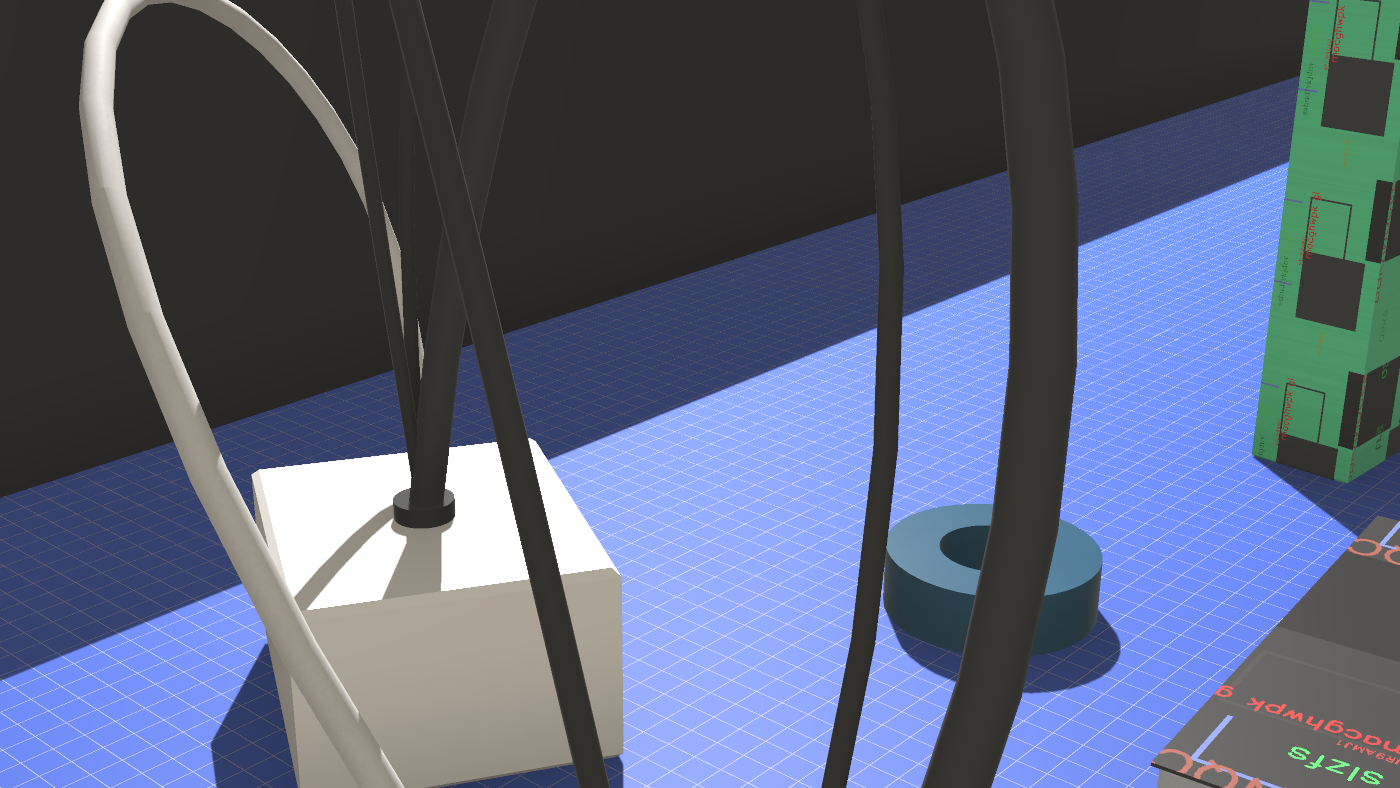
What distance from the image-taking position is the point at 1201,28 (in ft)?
4.103

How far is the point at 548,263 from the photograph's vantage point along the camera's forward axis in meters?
0.809

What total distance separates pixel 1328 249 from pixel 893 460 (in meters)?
0.404

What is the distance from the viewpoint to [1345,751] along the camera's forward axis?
16.77 inches

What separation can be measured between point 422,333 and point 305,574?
0.340 metres

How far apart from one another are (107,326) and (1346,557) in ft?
1.416

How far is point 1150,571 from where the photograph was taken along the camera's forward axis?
0.555 metres

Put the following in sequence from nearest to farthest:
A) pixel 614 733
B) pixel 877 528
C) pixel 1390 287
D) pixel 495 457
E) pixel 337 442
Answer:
pixel 877 528
pixel 614 733
pixel 495 457
pixel 1390 287
pixel 337 442

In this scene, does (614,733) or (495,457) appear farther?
(495,457)

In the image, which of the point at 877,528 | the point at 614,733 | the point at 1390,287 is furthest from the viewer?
the point at 1390,287

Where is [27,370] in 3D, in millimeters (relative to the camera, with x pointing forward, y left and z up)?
(624, 238, 8)

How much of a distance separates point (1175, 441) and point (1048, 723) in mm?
215

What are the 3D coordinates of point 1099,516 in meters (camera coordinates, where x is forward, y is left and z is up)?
(0.593, -0.134, -0.041)

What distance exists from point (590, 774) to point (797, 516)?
1.259 feet

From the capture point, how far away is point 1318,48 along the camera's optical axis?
23.08 inches

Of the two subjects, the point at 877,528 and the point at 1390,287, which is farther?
the point at 1390,287

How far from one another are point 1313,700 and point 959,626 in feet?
0.325

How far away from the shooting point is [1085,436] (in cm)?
65.9

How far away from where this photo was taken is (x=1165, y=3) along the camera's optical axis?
1201 millimetres

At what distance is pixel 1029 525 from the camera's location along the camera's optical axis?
23.1cm

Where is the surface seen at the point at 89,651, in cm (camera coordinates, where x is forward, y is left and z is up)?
(50.3, 17.4, -7.3)

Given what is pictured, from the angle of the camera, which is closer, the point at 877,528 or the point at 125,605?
the point at 877,528

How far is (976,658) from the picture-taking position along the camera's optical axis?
23.4 centimetres
